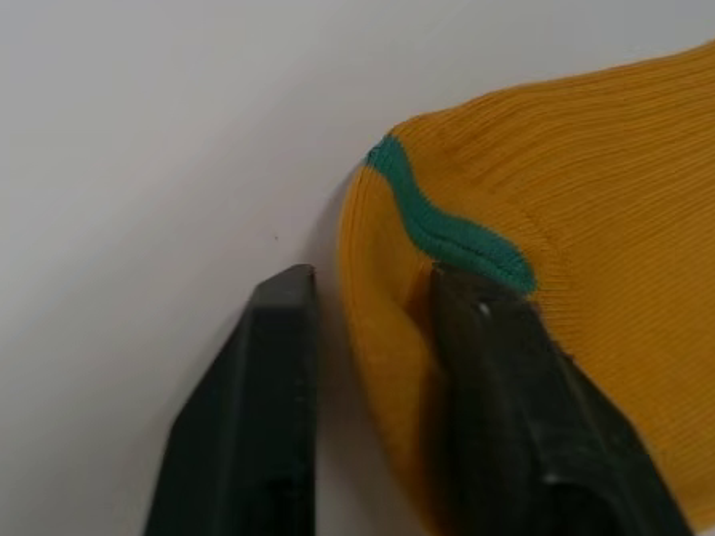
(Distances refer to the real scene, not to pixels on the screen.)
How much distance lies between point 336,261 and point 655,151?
0.235 feet

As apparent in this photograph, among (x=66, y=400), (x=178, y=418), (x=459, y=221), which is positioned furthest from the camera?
(x=459, y=221)

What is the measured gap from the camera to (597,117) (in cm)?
12.3

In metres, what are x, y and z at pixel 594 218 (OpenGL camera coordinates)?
(0.042, 0.009, -0.116)

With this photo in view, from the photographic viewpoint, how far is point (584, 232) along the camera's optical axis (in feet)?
0.374

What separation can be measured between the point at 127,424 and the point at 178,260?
0.085ft

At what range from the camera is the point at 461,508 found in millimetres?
80

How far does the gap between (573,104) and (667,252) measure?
0.032 meters

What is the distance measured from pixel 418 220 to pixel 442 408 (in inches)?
1.34

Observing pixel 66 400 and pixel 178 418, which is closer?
pixel 178 418

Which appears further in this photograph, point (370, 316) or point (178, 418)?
point (370, 316)

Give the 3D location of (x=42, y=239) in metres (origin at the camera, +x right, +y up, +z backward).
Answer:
(-0.050, 0.005, -0.096)

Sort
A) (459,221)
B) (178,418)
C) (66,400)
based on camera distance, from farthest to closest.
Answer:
(459,221), (66,400), (178,418)

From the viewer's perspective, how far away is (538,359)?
7.1 cm

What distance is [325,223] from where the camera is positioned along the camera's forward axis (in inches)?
4.09

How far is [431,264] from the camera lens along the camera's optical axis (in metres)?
0.104

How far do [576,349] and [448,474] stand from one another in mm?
36

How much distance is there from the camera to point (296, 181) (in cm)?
10.7

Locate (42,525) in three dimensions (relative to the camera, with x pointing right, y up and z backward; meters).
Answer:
(-0.040, -0.033, -0.080)

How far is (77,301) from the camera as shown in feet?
0.306

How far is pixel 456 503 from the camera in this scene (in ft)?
0.264

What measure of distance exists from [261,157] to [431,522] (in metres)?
0.063
